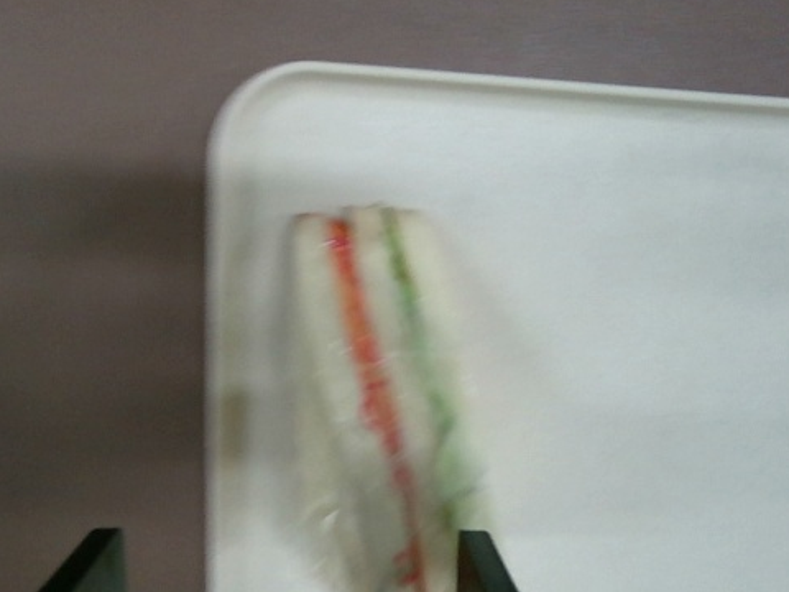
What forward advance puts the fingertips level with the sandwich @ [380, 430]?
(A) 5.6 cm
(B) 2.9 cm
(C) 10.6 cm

B

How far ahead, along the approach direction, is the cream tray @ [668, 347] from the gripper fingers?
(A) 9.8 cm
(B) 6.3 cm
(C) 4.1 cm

A

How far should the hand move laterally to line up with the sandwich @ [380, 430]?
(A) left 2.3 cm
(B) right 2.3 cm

B

